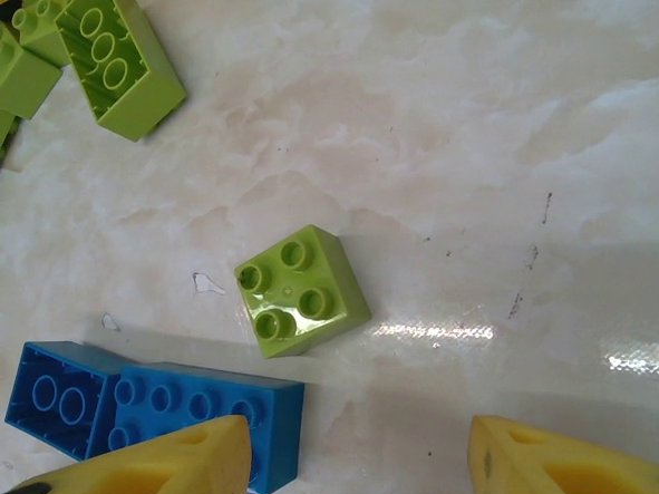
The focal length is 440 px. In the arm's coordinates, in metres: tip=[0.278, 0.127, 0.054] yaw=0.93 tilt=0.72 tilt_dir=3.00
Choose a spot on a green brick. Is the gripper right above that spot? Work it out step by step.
Green brick: pixel (303, 298)
Going straight down, the gripper lands at: (415, 410)
Gap right in the picture: about -0.027 m
Gap up in the picture: about 0.032 m
Picture right, in the arm's axes = (cos(yaw), sin(yaw)) = (cos(0.93), sin(0.93)) = (0.598, 0.802)
Picture up, in the arm's axes = (-sin(yaw), cos(yaw)) = (-0.802, 0.598)
Move = gap right * picture right + gap up * picture up = -0.027 * (0.598, 0.802) + 0.032 * (-0.802, 0.598) = (-0.042, -0.003) m
Goal = tip + move = (0.278, 0.127) + (-0.042, -0.003) = (0.236, 0.124) m
Distance to move = sqrt((-0.042)^2 + (-0.003)^2) = 0.042 m
Lined up (within 0.02 m)? 0.042 >= 0.02, so no
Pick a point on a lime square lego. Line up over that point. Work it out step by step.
Lime square lego: pixel (28, 78)
Going straight down, the gripper lands at: (415, 410)
Gap right in the picture: about -0.184 m
Gap up in the picture: about 0.147 m
Picture right, in the arm's axes = (cos(yaw), sin(yaw)) = (cos(0.93), sin(0.93)) = (0.598, 0.802)
Picture up, in the arm's axes = (-sin(yaw), cos(yaw)) = (-0.802, 0.598)
Move = gap right * picture right + gap up * picture up = -0.184 * (0.598, 0.802) + 0.147 * (-0.802, 0.598) = (-0.228, -0.060) m
Goal = tip + move = (0.278, 0.127) + (-0.228, -0.060) = (0.050, 0.067) m
Distance to move = sqrt((-0.228)^2 + (-0.060)^2) = 0.236 m
Already lined up (within 0.02 m)? 0.236 >= 0.02, so no
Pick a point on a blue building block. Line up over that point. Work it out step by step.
Blue building block: pixel (63, 404)
Going straight down, the gripper lands at: (415, 410)
Gap right in the picture: about -0.127 m
Gap up in the picture: about -0.002 m
Picture right, in the arm's axes = (cos(yaw), sin(yaw)) = (cos(0.93), sin(0.93)) = (0.598, 0.802)
Picture up, in the arm's axes = (-sin(yaw), cos(yaw)) = (-0.802, 0.598)
Move = gap right * picture right + gap up * picture up = -0.127 * (0.598, 0.802) + (-0.002) * (-0.802, 0.598) = (-0.074, -0.103) m
Goal = tip + move = (0.278, 0.127) + (-0.074, -0.103) = (0.204, 0.024) m
Distance to move = sqrt((-0.074)^2 + (-0.103)^2) = 0.127 m
Already lined up (within 0.02 m)? 0.127 >= 0.02, so no
